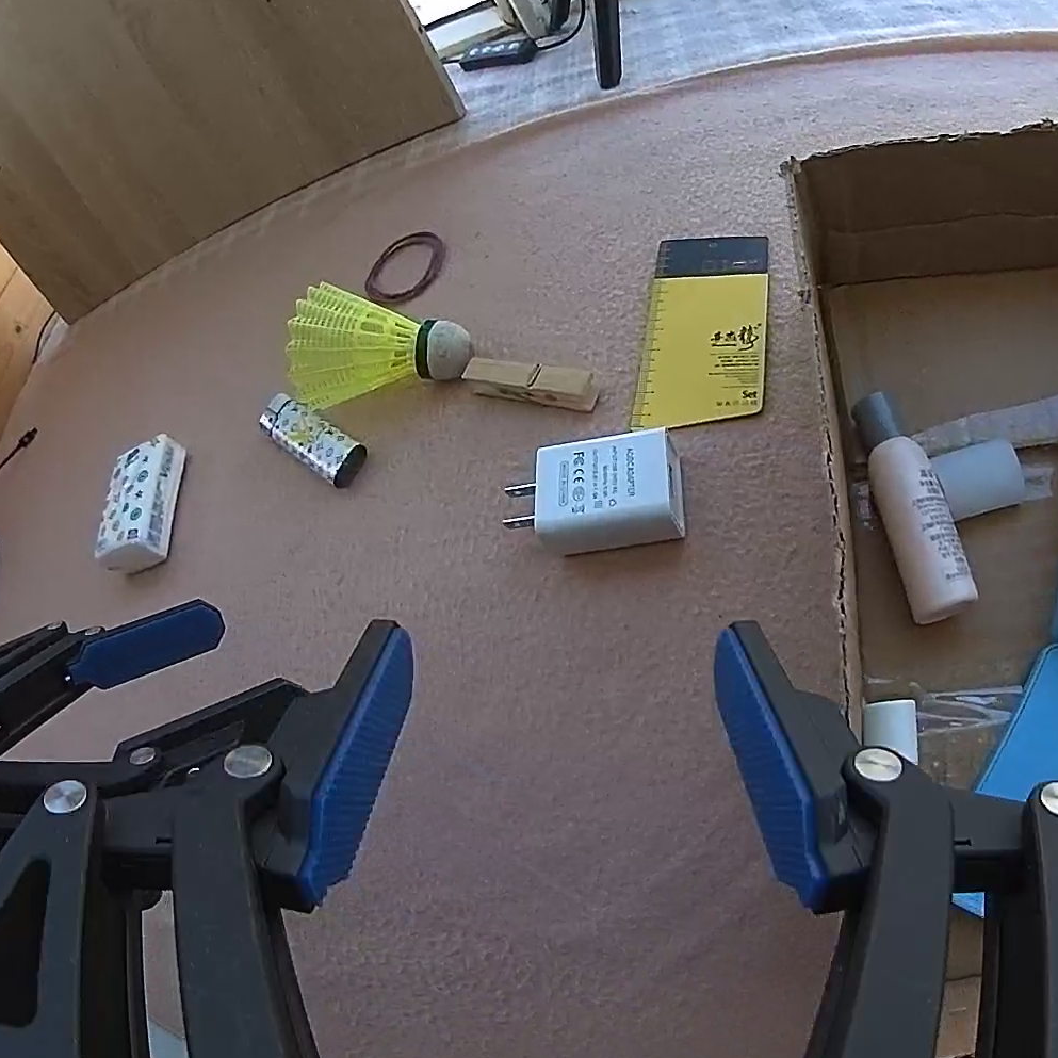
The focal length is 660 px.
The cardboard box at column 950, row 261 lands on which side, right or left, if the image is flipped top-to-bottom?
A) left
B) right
B
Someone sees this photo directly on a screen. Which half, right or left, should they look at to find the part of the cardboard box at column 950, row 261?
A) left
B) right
B
